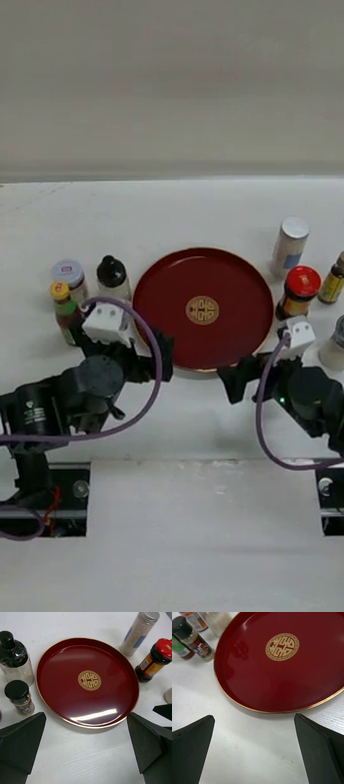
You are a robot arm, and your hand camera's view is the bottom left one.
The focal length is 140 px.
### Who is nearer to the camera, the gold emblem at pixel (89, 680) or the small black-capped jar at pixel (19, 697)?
the small black-capped jar

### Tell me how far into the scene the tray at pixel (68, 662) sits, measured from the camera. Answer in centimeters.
~43.3 centimeters

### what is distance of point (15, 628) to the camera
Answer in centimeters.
~45.1 centimeters

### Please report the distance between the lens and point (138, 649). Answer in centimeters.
~53.6 centimeters

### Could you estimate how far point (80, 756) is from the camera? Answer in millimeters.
~325 millimeters

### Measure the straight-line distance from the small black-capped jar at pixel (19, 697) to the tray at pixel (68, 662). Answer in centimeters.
~22.2 centimeters

